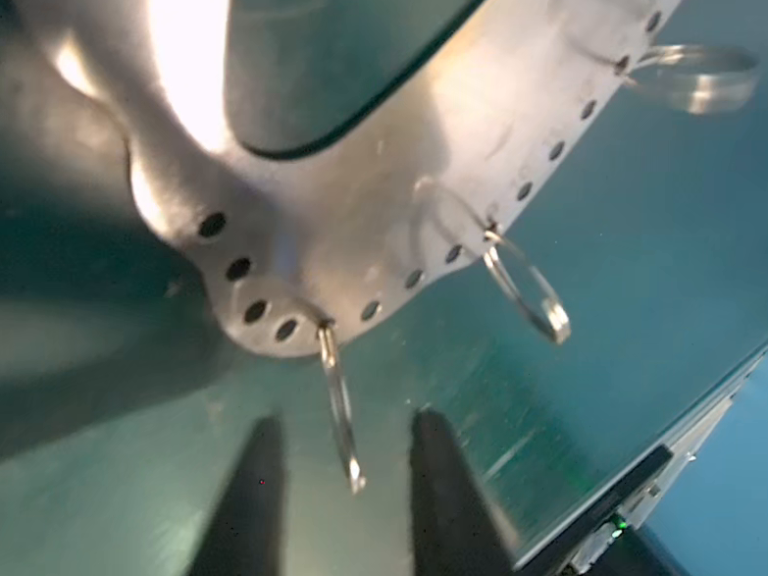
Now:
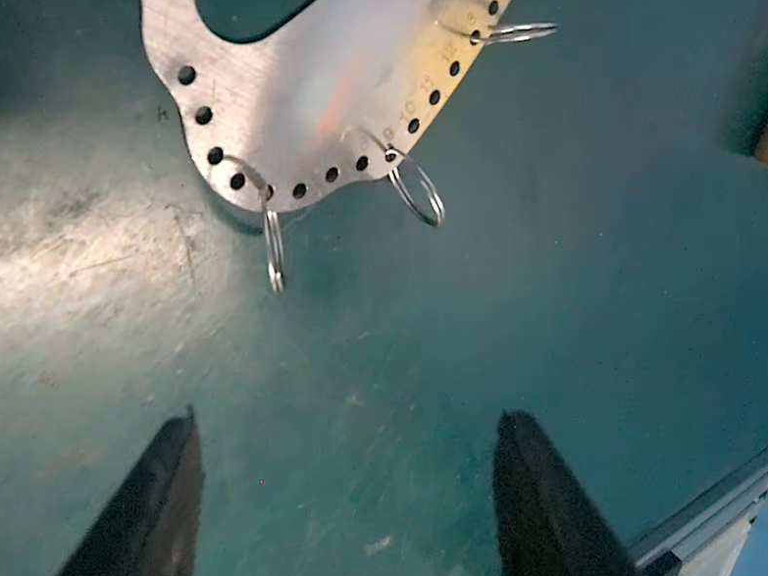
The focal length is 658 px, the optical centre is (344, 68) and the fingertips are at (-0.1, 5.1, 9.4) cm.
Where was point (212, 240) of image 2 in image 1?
[241, 401]
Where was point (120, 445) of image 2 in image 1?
out of view
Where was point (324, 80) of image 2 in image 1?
[415, 173]
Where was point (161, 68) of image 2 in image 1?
[172, 229]
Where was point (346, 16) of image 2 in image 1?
[459, 80]
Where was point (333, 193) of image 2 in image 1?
[413, 298]
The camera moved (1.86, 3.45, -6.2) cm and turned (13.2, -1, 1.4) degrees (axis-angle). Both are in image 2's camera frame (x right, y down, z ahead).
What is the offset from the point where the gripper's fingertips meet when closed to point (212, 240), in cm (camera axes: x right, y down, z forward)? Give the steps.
Same point in image 1: (241, 401)
Lens distortion: small
Without the rotation = (241, 401) rotated by (-13.2, 1, -1.4) degrees = (248, 623)
Parallax in y = 623 - 240 = 383 px
Pixels from centre = 623 - 68 = 555 px
Depth = (focal length · move down - pixels from centre · move ahead) / parallax = (658 · 3.45 - 555 · (-6.2)) / 383 = (2270.1 - (-3441)) / 383 = 5711.1 / 383 = 14.9 cm
Right of the camera ≈ -3.0 cm
Down from the camera ≈ 3.6 cm
Offset = (right, down, depth) - fingertips = (-3.0, 3.6, 14.9) - (-0.1, 5.1, 9.4) = (-2.9, -1.5, 5.5) cm
Would closing now pinch that exact spot? no
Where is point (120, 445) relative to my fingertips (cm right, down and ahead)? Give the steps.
Same point in image 1: out of view, so can't triangulate
Depth ≈ 15.6 cm
Right of the camera ≈ -5.3 cm
Down from the camera ≈ 8.2 cm
Offset = (right, down, depth) - fingertips = (-5.3, 8.2, 15.6) - (-0.1, 5.1, 9.4) = (-5.2, 3.1, 6.2) cm
Would closing now pinch that exact spot? no
